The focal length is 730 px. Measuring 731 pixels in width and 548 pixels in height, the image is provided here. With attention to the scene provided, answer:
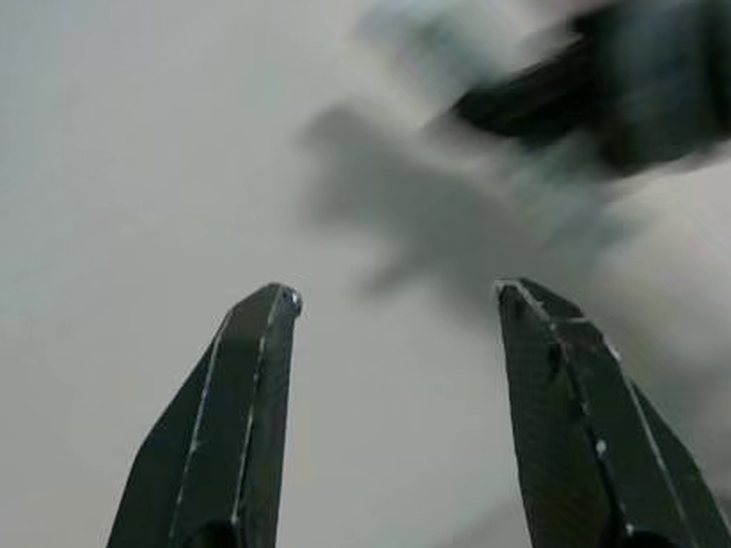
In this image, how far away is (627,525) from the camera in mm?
66

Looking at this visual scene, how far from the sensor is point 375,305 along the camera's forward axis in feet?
1.08

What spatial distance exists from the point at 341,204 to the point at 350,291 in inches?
2.09

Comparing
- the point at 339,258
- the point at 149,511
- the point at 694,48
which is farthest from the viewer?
the point at 339,258

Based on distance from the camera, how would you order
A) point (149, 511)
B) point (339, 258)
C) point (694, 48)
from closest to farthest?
1. point (149, 511)
2. point (694, 48)
3. point (339, 258)

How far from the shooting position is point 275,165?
0.39 m

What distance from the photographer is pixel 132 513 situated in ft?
0.22

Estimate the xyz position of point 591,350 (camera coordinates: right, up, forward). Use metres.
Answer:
(0.025, -0.009, 0.082)

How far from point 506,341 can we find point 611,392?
28 mm

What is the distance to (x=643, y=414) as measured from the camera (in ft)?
0.25

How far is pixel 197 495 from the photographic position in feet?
0.22

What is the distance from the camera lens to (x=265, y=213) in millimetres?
366

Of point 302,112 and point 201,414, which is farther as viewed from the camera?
point 302,112

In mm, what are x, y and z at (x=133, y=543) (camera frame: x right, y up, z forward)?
(-21, -24, 65)

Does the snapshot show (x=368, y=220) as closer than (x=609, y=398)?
No

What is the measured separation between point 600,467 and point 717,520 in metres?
0.01

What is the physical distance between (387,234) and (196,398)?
27.8 cm

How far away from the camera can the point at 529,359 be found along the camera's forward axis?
0.09m

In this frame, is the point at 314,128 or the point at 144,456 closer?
the point at 144,456

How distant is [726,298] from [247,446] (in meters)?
0.31

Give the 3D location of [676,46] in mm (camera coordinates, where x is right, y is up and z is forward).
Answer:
(105, 77, 243)

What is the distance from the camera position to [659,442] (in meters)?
0.07

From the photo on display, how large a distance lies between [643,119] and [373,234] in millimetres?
140
